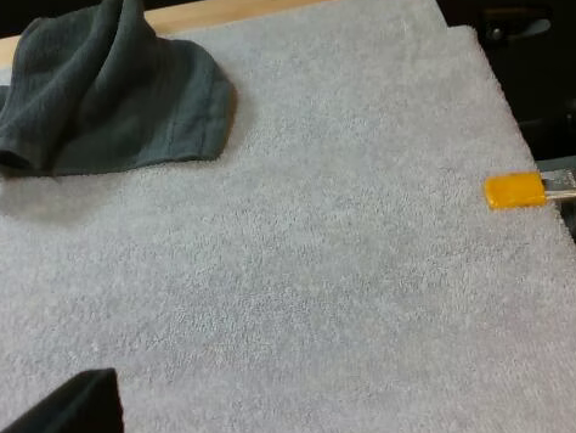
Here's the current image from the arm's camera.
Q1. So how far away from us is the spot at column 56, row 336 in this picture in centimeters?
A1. 44.0

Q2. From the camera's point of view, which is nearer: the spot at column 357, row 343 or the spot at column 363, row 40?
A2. spot at column 357, row 343

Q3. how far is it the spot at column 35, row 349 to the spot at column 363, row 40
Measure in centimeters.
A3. 36.4

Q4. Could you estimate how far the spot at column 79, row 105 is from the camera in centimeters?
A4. 56.2

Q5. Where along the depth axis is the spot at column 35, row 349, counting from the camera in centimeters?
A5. 43.5

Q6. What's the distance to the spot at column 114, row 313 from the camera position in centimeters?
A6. 44.6

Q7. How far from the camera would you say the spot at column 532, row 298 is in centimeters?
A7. 40.6

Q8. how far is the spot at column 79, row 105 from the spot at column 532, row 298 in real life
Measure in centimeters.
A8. 35.3

